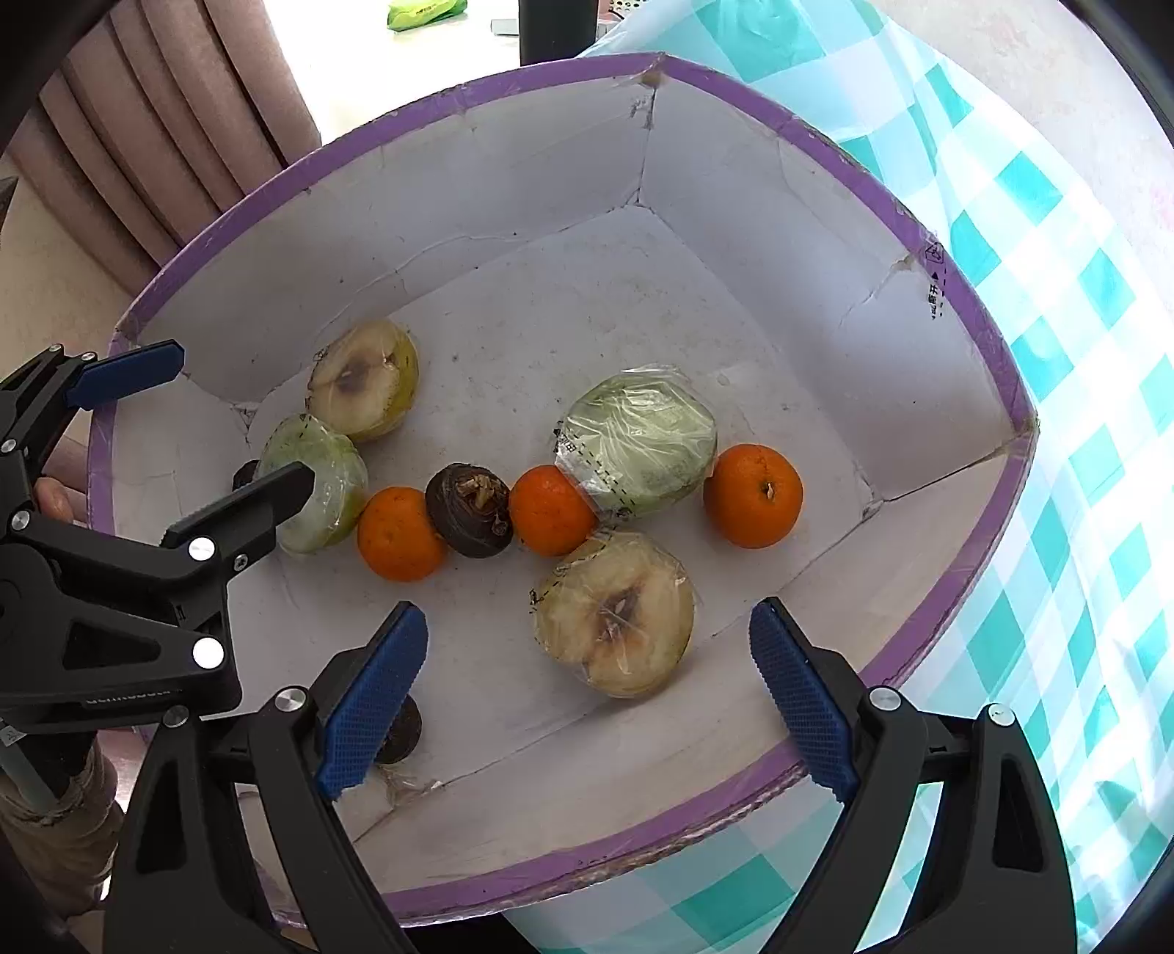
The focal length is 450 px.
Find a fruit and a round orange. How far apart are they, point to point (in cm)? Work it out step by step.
Fruit: at (613, 610), depth ≈ 16.9 cm
Round orange: at (552, 518), depth ≈ 17.4 cm
Offset across the image ≈ 4.3 cm
Depth offset = 17.4 - 16.9 = 0.5 cm
Total distance = sqrt(offset across the image^2 + depth offset^2) = sqrt(4.3^2 + 0.5^2) = 4.3 cm
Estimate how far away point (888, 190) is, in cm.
12.3
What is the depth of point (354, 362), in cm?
19.3
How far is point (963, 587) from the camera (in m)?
0.087
